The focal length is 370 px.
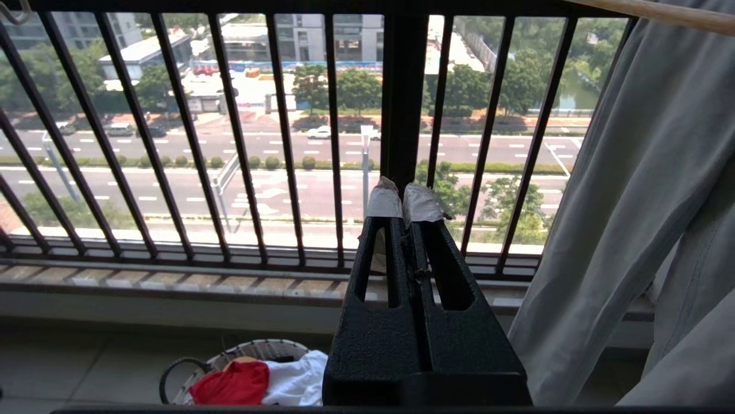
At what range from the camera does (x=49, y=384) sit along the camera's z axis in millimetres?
1225

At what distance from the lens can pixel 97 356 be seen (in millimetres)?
1299

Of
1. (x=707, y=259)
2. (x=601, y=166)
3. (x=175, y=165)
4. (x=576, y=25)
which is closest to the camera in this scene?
(x=707, y=259)

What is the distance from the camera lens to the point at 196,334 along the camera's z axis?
52.54 inches

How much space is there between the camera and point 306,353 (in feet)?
3.052

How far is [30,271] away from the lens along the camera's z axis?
1.250 m

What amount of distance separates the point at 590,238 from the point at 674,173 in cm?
17.7

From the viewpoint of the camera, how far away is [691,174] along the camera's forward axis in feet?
1.349

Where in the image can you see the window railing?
(396, 87)

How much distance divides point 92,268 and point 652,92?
1.557 meters

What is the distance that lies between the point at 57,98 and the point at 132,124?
187mm

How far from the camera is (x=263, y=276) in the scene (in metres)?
1.224

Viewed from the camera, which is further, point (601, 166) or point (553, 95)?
point (553, 95)

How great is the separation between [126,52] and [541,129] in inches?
39.36

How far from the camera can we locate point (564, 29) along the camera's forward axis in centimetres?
76.8

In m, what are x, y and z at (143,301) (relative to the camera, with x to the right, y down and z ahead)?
(-0.748, 0.312, 1.235)

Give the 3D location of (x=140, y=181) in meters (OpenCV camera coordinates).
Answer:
(-0.676, -0.076, 1.102)

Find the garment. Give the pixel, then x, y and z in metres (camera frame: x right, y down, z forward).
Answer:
(232, 382), at (-0.306, 0.395, 0.839)
